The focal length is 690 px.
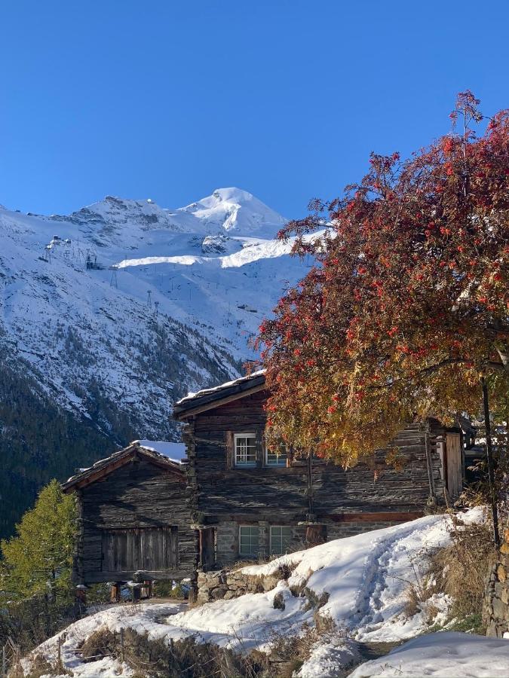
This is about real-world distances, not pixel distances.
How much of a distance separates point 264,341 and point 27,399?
68698mm

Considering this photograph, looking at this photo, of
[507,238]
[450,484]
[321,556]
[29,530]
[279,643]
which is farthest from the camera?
[29,530]

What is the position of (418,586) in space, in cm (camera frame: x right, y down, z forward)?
(303, 459, 1281)

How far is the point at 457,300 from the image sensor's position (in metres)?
9.75

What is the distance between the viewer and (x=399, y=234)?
10.1 meters

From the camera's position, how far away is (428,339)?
9828 mm

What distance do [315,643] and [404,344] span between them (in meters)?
5.50

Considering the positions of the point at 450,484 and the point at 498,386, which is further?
the point at 450,484

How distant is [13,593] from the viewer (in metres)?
30.8

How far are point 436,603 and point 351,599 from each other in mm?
1923

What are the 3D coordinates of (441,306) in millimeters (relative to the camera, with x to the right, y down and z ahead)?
(2619, -449, 9688)

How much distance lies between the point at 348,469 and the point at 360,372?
38.0ft

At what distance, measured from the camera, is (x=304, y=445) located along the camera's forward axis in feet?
43.2

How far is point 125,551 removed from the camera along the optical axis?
26.5m

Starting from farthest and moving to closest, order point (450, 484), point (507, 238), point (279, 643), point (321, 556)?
1. point (450, 484)
2. point (321, 556)
3. point (279, 643)
4. point (507, 238)

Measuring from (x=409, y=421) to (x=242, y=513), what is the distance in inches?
242

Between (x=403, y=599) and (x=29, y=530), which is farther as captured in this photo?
(x=29, y=530)

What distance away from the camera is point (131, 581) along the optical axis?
84.3ft

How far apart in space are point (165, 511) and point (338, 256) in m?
17.5

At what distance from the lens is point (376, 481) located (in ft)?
69.2

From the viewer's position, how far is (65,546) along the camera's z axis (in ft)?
100

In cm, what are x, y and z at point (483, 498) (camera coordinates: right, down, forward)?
(416, 289, 1255)

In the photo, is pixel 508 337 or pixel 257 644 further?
pixel 257 644
